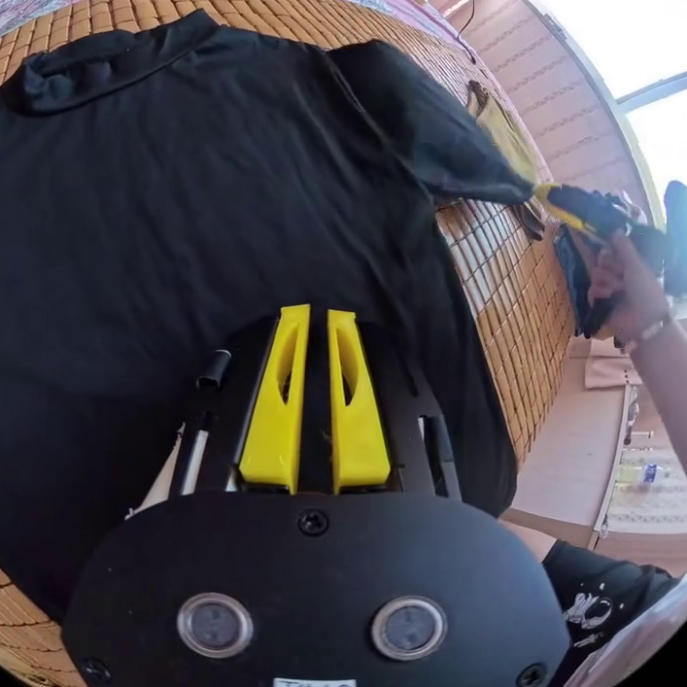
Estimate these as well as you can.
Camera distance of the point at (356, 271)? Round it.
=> 19 centimetres
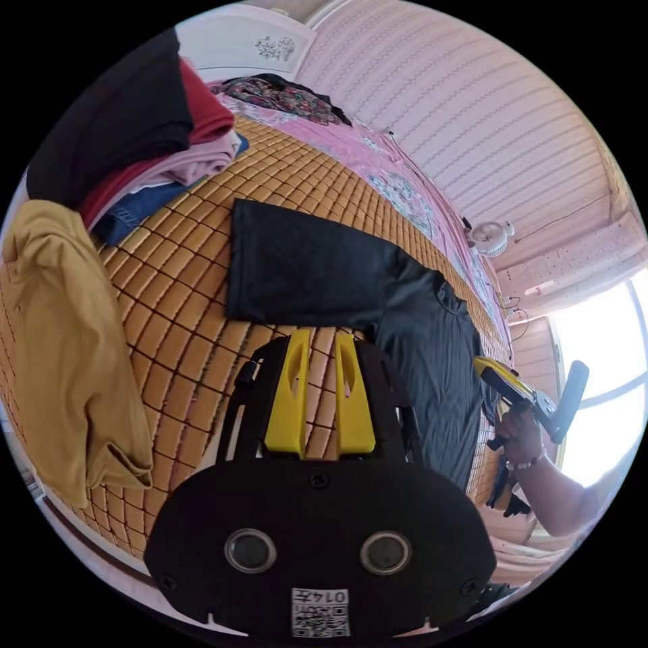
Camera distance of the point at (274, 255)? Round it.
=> 22 centimetres
